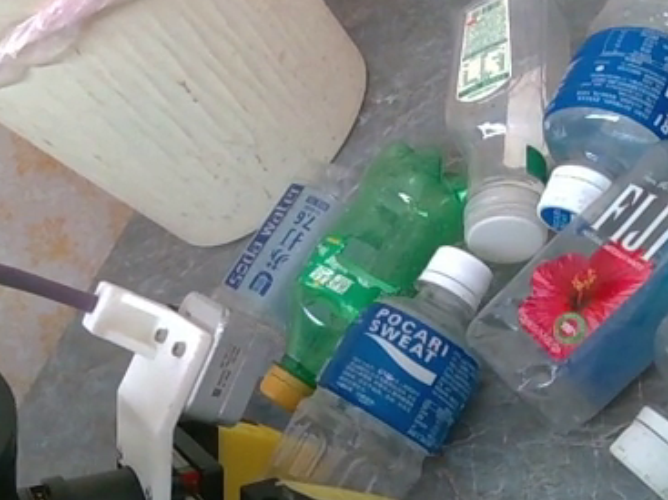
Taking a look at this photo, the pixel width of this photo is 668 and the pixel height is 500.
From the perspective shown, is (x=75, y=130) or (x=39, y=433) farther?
(x=39, y=433)

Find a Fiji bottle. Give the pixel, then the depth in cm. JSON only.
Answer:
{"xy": [610, 277], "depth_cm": 27.4}

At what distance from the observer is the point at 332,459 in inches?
12.07

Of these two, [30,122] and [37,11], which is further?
[30,122]

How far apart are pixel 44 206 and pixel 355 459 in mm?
540

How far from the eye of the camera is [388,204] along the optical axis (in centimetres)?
37.4

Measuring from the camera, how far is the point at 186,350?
0.25m

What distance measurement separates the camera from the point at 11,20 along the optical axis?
39.2 centimetres

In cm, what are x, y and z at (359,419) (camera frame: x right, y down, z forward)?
(1.1, 7.5, 31.0)

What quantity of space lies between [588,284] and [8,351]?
2.017 feet

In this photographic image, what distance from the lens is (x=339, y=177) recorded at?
426mm

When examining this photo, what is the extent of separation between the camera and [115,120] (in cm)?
45.7

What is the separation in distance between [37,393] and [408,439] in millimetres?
446

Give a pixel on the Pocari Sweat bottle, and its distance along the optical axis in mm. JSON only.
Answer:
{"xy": [401, 379], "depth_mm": 308}

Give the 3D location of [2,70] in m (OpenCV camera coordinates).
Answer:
(-0.195, -0.105, 0.416)

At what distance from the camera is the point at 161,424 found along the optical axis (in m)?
0.24

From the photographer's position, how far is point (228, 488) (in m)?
0.33

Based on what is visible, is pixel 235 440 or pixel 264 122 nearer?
pixel 235 440

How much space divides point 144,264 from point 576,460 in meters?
0.44
